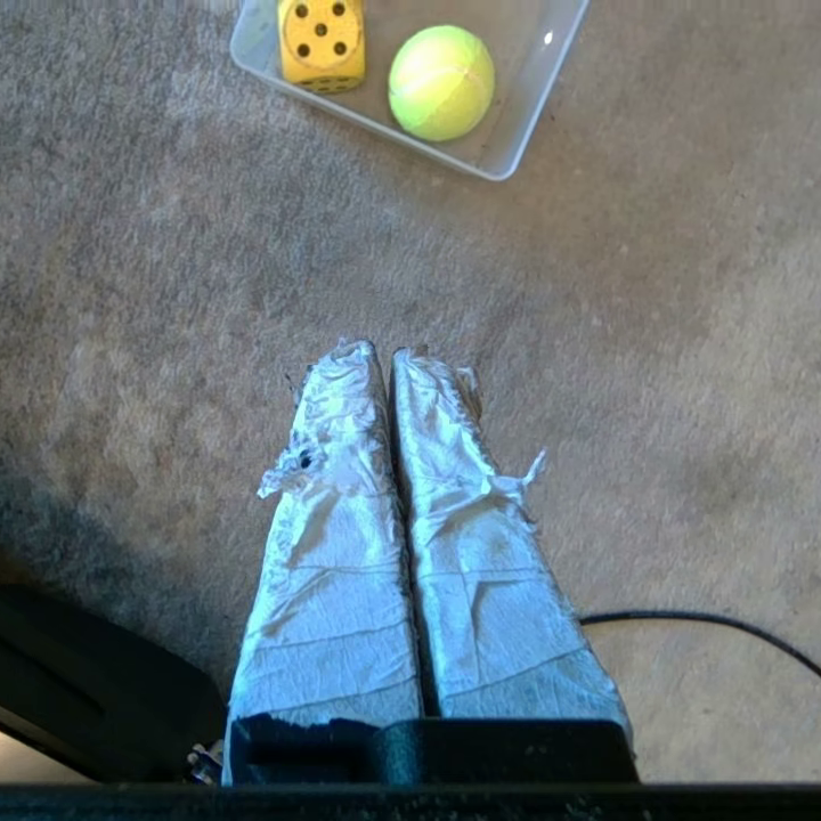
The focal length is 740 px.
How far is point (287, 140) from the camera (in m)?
0.51
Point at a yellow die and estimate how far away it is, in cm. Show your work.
Location: (315, 55)
Edge pixels: (279, 46), (364, 46)
Apparent size = 364 - 279 = 85 px
Physical size ≈ 5.2 cm
Depth = focal length * physical size / apparent size = 740 * 5.2 / 85 = 45.3 cm
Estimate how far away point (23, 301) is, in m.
0.53
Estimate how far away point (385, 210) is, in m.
0.51
